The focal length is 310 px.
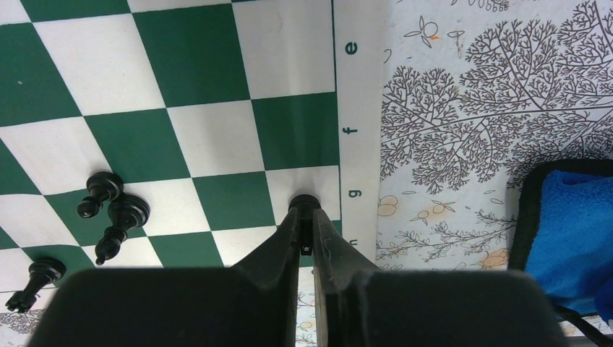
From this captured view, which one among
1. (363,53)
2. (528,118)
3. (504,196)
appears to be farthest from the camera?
(504,196)

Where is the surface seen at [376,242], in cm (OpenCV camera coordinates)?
(4.1, 4.0, 19.0)

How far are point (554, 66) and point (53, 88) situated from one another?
211 mm

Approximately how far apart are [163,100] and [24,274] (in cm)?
15.7

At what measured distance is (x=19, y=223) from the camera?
6.56 inches

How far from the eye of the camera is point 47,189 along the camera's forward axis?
0.154m

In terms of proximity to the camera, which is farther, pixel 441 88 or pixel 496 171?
pixel 496 171

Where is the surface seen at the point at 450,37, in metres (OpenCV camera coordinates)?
(0.057, -0.056, 0.124)

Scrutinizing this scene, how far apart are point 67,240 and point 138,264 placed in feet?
0.130

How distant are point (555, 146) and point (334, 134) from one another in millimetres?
114

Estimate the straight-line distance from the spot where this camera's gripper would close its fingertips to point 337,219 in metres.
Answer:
0.031

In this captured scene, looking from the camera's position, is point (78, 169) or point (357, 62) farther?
point (78, 169)

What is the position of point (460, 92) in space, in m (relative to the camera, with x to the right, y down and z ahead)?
(0.067, -0.038, 0.137)

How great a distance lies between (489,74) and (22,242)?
0.842 ft

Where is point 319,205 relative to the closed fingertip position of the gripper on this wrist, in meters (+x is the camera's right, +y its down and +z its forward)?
(0.006, -0.003, 0.016)

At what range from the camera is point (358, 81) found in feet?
0.432

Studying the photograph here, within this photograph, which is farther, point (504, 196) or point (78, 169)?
point (504, 196)

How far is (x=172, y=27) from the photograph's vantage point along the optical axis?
4.58 inches

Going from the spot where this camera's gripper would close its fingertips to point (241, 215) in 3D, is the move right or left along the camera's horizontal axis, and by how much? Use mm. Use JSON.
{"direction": "left", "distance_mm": 36}

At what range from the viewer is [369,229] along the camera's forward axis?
7.15 inches

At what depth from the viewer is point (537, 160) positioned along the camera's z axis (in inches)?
6.32

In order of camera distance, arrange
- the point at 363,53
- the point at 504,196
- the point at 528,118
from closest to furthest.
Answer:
the point at 363,53 → the point at 528,118 → the point at 504,196

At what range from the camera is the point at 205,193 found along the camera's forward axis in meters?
0.161

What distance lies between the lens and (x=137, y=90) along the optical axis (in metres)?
0.129

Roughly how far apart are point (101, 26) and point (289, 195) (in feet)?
0.348

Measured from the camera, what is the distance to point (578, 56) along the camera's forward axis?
13.1 centimetres

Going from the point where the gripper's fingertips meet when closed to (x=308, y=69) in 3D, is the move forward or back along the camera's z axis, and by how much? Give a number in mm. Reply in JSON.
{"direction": "back", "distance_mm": 22}
